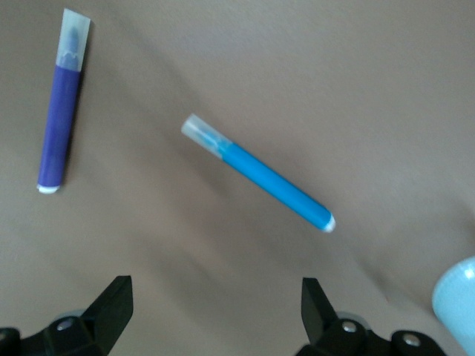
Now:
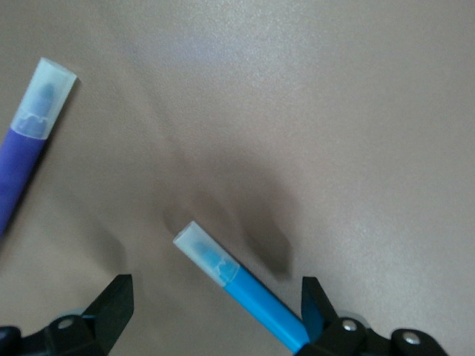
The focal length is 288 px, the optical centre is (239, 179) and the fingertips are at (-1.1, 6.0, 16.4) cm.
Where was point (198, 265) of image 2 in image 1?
[202, 145]
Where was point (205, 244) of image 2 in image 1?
[203, 128]
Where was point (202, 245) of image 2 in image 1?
[202, 129]
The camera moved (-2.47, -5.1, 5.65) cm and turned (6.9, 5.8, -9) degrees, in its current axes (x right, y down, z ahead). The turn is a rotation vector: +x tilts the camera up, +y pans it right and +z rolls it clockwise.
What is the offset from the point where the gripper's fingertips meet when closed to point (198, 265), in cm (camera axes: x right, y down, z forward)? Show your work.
In image 1: (202, 145)
Lens distortion: small
Corrected for the turn = (202, 145) rotated by (-6.9, -5.8, 9) degrees = (176, 172)
Disparity in y = 172 − 265 = -93 px
Pixels from centre = 172 − 179 = -7 px
Depth = (focal length × move down − pixels from centre × move ahead) / disparity = (288 × (-5.1) − (-7) × 5.65) / (-93) = (-1468.8 − (-39.55)) / (-93) = -1429.25 / (-93) = 15.4 cm
Right of the camera = (x − centre x) × depth / focal length = (198 − 239) × 15.4 / 288 = -2.2 cm
Down from the camera = (y − centre y) × depth / focal length = (265 − 179) × 15.4 / 288 = 4.6 cm
Offset = (right, down, depth) − fingertips = (-2.2, 4.6, 15.4) − (-1.1, 6.0, 16.4) = (-1.1, -1.4, -1.0) cm
If I closed now, would that point be between the fingertips? maybe
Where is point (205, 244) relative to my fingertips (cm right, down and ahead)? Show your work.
In image 1: (203, 128)
Lens distortion: small
Corrected for the turn = (203, 128) rotated by (-6.9, -5.8, 9) degrees = (180, 155)
Disparity in y = 155 − 244 = -89 px
Pixels from centre = 155 − 179 = -24 px
Depth = (focal length × move down − pixels from centre × move ahead) / disparity = (288 × (-5.1) − (-24) × 5.65) / (-89) = (-1468.8 − (-135.6)) / (-89) = -1333.2 / (-89) = 15.0 cm
Right of the camera = (x − centre x) × depth / focal length = (205 − 239) × 15.0 / 288 = -1.8 cm
Down from the camera = (y − centre y) × depth / focal length = (244 − 179) × 15.0 / 288 = 3.4 cm
Offset = (right, down, depth) − fingertips = (-1.8, 3.4, 15.0) − (-1.1, 6.0, 16.4) = (-0.7, -2.6, -1.4) cm
If I closed now, would that point be between the fingertips? no
